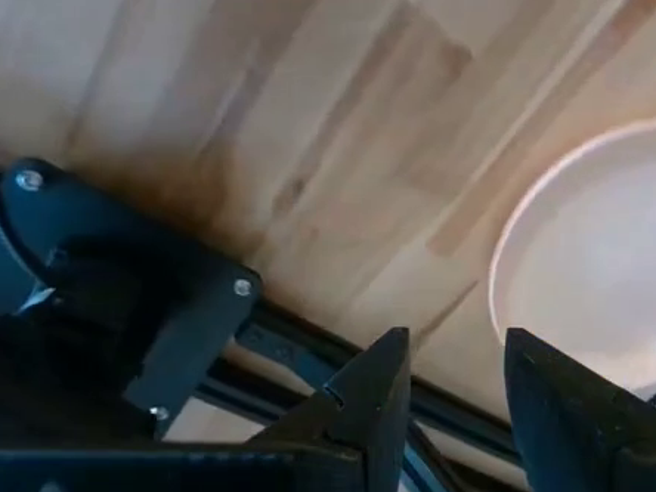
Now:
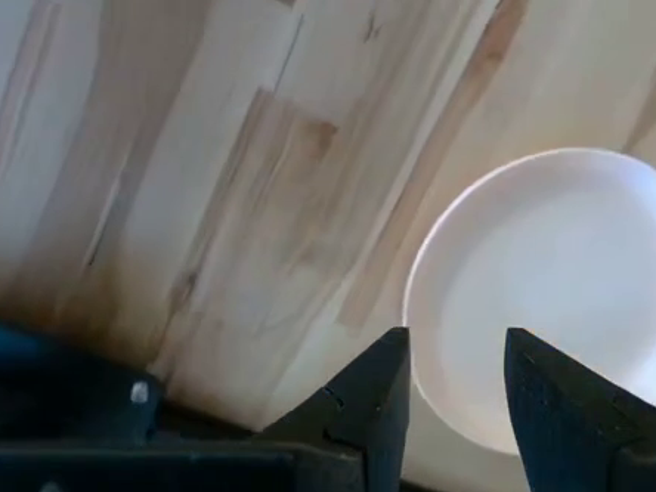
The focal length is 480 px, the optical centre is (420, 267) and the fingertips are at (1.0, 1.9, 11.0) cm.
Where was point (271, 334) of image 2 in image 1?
[362, 248]
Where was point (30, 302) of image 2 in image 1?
[140, 183]
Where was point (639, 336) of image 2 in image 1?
out of view
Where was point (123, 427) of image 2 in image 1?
[219, 317]
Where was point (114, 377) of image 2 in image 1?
[215, 267]
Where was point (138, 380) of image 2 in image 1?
[241, 276]
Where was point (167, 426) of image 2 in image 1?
[255, 319]
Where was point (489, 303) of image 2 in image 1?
[568, 257]
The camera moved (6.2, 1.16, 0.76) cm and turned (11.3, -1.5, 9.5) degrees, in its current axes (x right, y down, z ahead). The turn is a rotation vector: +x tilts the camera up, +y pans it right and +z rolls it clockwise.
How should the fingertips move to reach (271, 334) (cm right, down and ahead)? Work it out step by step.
Same point in image 1: (362, 248)
Lens distortion: small
With the camera's turn undone = (362, 248) rotated by (-11.3, 1.5, -9.5) degrees = (380, 352)
Disparity in x = 380 − 271 = 109 px
Pixels from centre = 380 − 420 = -40 px
Depth = (focal length × move right − pixels from centre × move ahead) / disparity = (480 × 6.2 − (-40) × 0.76) / 109 = (2976 − (-30.4)) / 109 = 3006.4 / 109 = 27.6 cm
Right of the camera = (x − centre x) × depth / focal length = (271 − 420) × 27.6 / 480 = -8.6 cm
Down from the camera = (y − centre y) × depth / focal length = (334 − 267) × 27.6 / 480 = 3.9 cm
Offset = (right, down, depth) − fingertips = (-8.6, 3.9, 27.6) − (1.0, 1.9, 11.0) = (-9.6, 2.0, 16.6) cm
Between the fingers? no
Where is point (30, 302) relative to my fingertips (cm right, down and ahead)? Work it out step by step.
Same point in image 1: (140, 183)
Lens distortion: small
With the camera's turn undone = (140, 183) rotated by (-11.3, 1.5, -9.5) degrees = (156, 324)
Disparity in x = 156 − 30 = 126 px
Pixels from centre = 156 − 420 = -264 px
Depth = (focal length × move right − pixels from centre × move ahead) / disparity = (480 × 6.2 − (-264) × 0.76) / 126 = (2976 − (-200.64)) / 126 = 3176.64 / 126 = 25.2 cm
Right of the camera ≈ -20.8 cm
Down from the camera ≈ 1.9 cm
Offset = (right, down, depth) − fingertips = (-20.8, 1.9, 25.2) − (1.0, 1.9, 11.0) = (-21.8, 0.0, 14.2) cm
Between the fingers? no
